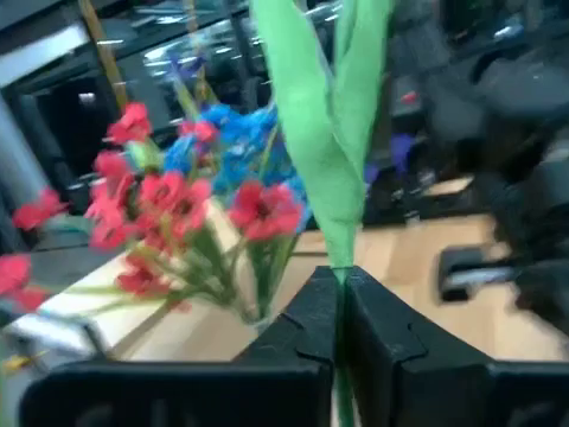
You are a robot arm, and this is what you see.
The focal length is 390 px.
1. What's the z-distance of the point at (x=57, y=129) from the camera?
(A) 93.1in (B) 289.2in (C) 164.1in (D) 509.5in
(C) 164.1in
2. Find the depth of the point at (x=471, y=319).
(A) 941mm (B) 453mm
(B) 453mm
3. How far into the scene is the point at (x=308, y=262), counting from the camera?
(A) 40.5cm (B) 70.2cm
(B) 70.2cm
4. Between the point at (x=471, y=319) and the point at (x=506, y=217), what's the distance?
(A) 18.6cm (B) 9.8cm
(A) 18.6cm
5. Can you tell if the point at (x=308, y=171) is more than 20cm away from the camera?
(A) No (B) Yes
(A) No
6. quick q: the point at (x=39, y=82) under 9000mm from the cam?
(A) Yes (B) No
(A) Yes
